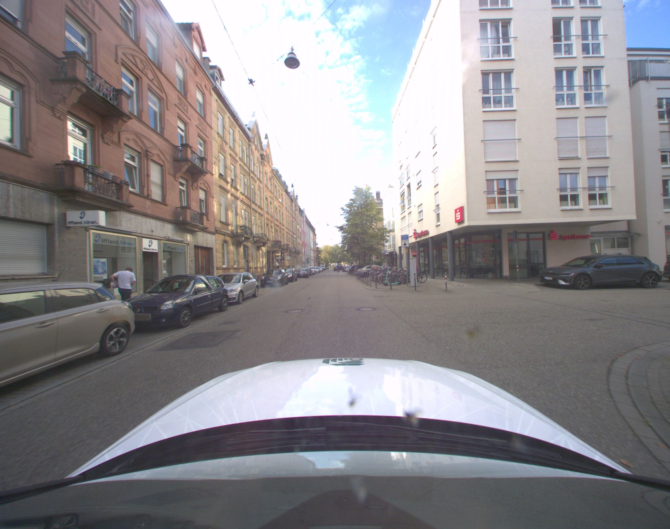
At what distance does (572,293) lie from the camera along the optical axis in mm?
10269

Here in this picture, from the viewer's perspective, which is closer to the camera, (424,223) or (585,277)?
(585,277)

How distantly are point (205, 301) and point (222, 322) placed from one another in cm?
103

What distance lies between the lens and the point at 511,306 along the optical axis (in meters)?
7.83

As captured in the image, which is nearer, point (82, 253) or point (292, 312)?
point (292, 312)

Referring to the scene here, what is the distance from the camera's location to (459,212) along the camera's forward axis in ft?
46.6

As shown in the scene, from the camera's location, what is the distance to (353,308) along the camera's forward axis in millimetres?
8576

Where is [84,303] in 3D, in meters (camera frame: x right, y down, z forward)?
(-4.71, 0.73, 4.64)

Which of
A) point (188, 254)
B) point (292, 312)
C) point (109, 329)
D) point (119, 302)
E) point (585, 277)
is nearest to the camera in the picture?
point (109, 329)

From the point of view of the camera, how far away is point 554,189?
13.6 m

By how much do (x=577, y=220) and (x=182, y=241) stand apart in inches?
873

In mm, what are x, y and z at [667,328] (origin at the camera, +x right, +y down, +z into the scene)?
(6641, 1309, 5086)

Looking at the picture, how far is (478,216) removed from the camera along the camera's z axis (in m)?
13.6

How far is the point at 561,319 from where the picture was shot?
6.03 m

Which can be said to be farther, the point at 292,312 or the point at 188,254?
the point at 188,254

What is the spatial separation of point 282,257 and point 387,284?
2715 centimetres

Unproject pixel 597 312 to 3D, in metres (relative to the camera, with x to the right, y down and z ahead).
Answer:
(6.72, 1.28, 6.54)

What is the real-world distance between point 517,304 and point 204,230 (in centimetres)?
1758

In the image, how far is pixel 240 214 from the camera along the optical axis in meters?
24.3

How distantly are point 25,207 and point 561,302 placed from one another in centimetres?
1669

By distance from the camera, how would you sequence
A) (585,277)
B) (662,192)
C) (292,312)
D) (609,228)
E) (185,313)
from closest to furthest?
(185,313)
(292,312)
(585,277)
(609,228)
(662,192)

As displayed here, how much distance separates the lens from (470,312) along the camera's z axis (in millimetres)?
7219

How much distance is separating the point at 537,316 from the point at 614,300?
411cm
